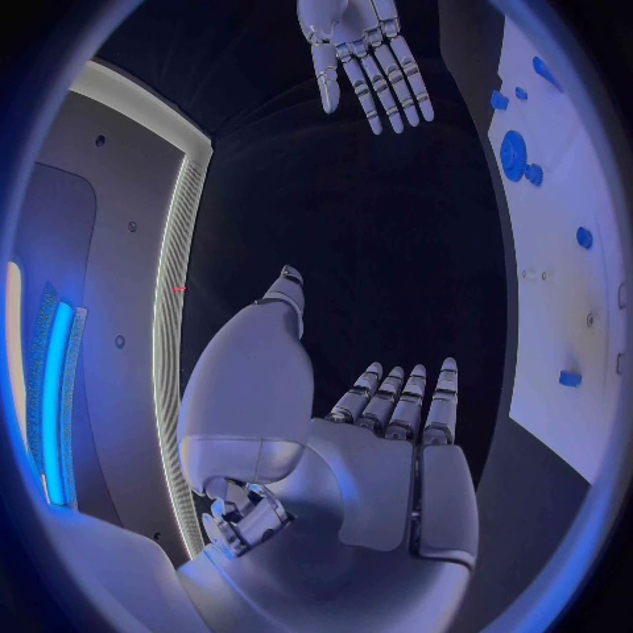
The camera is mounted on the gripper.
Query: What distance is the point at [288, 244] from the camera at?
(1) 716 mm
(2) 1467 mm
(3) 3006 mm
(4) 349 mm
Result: 1
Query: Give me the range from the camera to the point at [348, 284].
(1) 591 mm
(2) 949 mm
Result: 1
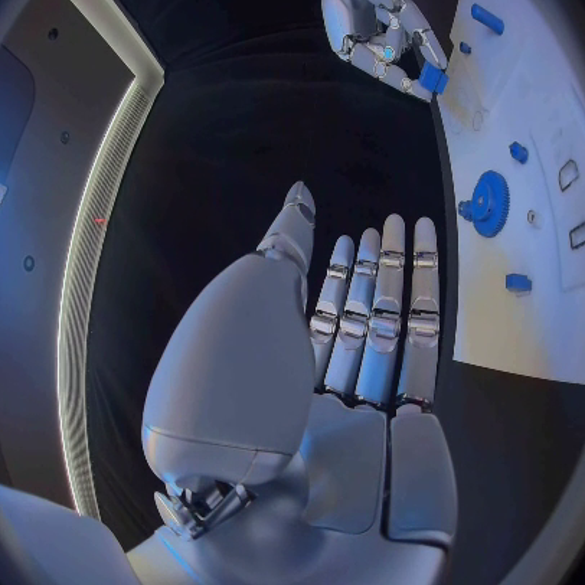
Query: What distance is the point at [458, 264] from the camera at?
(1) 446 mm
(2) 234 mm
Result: 2
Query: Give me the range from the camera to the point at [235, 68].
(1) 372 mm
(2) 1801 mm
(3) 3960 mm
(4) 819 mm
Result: 4
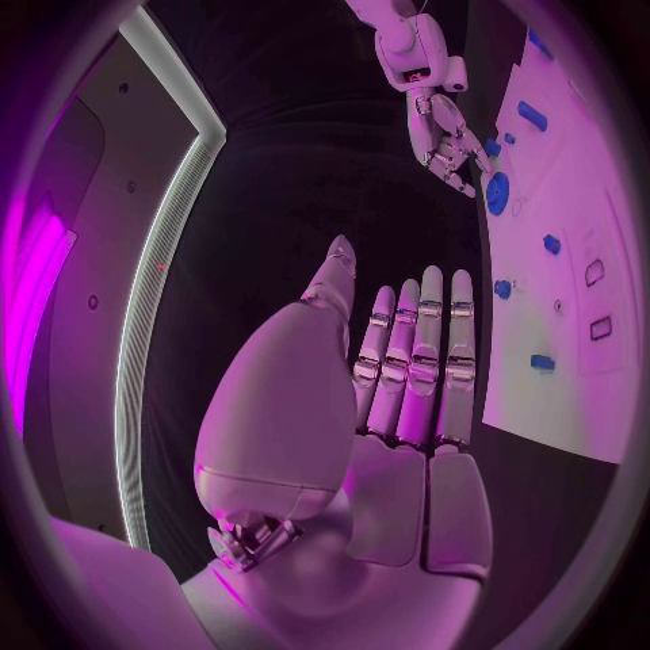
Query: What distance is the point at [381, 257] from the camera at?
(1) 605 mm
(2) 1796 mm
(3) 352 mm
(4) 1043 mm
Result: 1
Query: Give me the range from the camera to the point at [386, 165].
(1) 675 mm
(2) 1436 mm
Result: 1
